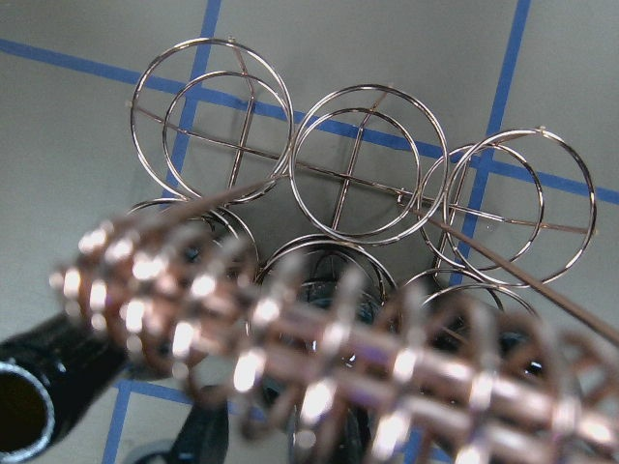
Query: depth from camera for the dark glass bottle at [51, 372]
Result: Around 10.7 centimetres
